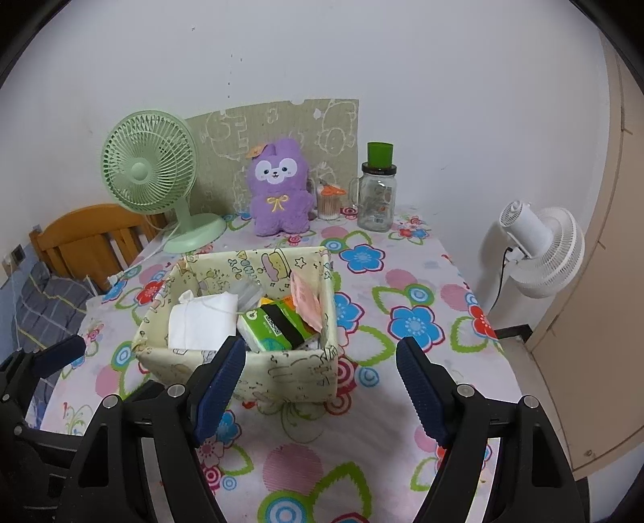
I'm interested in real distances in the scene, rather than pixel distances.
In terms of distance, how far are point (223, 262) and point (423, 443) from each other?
1.020 feet

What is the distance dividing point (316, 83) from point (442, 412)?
60.9 cm

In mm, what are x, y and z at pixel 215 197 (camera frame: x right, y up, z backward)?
(-285, 212, -605)

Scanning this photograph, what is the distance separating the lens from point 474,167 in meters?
0.545

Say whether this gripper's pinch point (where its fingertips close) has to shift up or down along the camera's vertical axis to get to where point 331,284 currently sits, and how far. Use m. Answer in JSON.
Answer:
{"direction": "up", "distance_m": 0.028}

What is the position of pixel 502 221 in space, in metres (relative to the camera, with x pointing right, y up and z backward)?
(0.495, 0.146, -0.528)

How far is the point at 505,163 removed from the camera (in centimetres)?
52.3

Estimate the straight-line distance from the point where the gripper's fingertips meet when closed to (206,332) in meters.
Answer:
0.143

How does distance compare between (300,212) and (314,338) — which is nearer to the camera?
(314,338)

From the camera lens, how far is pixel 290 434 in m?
0.211

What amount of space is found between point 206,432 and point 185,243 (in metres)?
0.516

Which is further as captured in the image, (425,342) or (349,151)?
(349,151)

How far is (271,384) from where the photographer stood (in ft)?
0.653

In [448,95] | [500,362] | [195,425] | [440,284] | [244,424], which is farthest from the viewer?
[448,95]

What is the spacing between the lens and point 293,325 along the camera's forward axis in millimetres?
243

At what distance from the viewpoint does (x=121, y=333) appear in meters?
0.307

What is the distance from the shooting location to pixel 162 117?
0.973 ft

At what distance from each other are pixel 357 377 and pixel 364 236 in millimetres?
316

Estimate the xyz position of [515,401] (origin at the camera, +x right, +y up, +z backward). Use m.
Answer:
(0.239, -0.155, -0.203)

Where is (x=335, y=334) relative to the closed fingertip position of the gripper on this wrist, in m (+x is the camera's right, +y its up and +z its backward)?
(0.011, -0.010, -0.065)

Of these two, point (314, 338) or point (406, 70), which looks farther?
point (406, 70)

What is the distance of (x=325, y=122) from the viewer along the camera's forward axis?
1.633ft

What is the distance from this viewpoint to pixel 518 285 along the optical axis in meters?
0.540

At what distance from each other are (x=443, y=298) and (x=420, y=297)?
0.129 feet

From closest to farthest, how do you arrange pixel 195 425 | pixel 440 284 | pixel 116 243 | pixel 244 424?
pixel 195 425, pixel 244 424, pixel 440 284, pixel 116 243

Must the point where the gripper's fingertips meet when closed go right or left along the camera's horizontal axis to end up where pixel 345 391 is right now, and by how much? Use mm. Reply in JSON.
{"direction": "right", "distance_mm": 27}

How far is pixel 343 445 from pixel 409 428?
71 millimetres
